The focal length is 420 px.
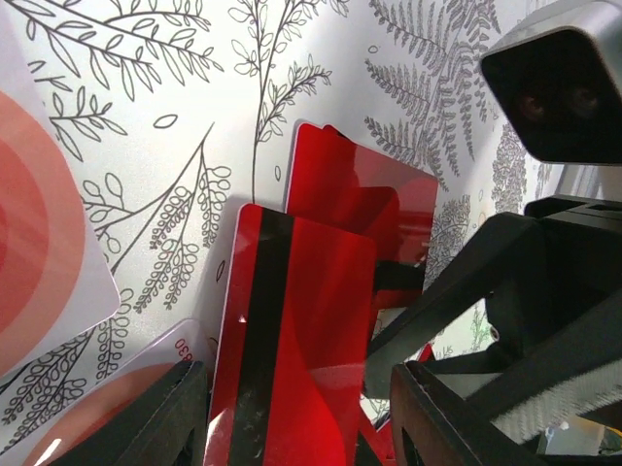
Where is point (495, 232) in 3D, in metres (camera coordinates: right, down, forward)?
(0.063, 0.000, 0.146)

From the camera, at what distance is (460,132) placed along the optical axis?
0.191 m

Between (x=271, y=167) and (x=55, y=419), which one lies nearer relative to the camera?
(x=55, y=419)

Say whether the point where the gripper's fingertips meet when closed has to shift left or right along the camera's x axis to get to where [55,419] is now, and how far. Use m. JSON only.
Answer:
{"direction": "left", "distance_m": 0.045}

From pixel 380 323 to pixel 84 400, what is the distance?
0.105m

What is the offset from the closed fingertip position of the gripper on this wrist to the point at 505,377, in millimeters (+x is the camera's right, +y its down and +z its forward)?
(47, -1, 3)

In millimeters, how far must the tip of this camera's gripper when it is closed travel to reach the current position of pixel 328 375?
34

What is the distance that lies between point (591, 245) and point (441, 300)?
46 mm

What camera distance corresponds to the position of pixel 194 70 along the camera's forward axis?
0.291 feet

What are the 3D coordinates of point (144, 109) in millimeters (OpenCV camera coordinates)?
(-33, -24, 81)

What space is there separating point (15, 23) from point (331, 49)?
0.080 m

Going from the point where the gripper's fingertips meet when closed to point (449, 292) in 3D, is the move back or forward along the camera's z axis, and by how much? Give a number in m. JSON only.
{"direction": "forward", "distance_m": 0.040}

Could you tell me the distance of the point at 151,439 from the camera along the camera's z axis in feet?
0.197

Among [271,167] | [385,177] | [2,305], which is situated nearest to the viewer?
[2,305]

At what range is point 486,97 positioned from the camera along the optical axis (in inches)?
8.23

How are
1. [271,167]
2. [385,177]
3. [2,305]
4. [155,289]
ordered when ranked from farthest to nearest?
[385,177] → [271,167] → [155,289] → [2,305]

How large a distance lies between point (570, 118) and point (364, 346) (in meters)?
0.089

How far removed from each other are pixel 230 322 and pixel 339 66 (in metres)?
0.080

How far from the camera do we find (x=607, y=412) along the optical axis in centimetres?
12.2

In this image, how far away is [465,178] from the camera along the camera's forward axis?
200 millimetres

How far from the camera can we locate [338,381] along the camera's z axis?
13.0 cm

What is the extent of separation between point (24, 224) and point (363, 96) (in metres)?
0.102

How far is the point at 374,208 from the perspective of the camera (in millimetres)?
145

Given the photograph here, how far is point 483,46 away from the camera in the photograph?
199 millimetres

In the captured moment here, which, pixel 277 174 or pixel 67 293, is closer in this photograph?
pixel 67 293

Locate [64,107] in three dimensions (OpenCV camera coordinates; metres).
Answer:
(-0.043, -0.022, 0.071)

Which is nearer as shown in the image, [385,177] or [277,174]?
[277,174]
